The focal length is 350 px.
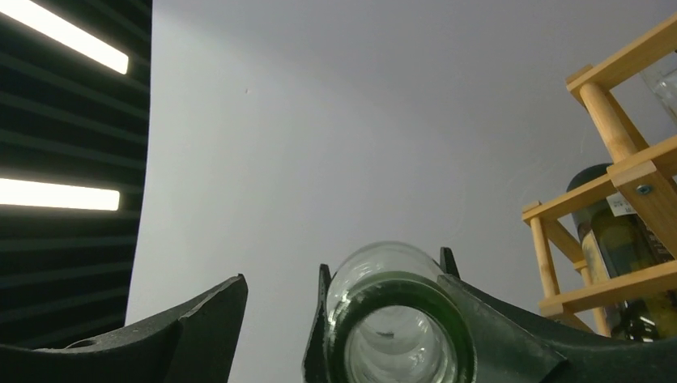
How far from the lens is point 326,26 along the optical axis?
2.085 ft

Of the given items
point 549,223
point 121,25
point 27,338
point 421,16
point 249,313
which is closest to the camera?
point 549,223

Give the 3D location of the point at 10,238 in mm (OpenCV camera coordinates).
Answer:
(-1470, 211, 1586)

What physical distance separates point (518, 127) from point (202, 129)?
1.877 feet

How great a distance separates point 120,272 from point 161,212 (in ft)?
5.471

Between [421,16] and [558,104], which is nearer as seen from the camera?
[558,104]

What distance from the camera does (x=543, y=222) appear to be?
0.361 meters

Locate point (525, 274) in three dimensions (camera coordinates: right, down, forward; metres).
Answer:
(0.297, 0.132, 0.546)

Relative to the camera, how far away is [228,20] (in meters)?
0.685

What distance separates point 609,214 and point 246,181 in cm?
55.3

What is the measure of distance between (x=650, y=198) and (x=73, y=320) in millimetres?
2379

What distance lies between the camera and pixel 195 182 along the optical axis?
697mm

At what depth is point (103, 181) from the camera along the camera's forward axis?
6.236ft

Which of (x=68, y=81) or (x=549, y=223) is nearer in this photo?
(x=549, y=223)

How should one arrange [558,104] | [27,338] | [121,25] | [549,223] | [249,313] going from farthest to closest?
1. [121,25]
2. [27,338]
3. [249,313]
4. [558,104]
5. [549,223]

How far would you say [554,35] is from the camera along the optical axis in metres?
0.542

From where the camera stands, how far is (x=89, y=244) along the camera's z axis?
188.1 centimetres

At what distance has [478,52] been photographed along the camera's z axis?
57.0cm

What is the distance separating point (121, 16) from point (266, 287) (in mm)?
1947

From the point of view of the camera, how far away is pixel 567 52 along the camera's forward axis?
536mm

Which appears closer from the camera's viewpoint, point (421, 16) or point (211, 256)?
point (421, 16)

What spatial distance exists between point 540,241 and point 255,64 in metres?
0.565

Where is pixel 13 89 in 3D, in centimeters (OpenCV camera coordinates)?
(-139.7, -43.8, 153.2)
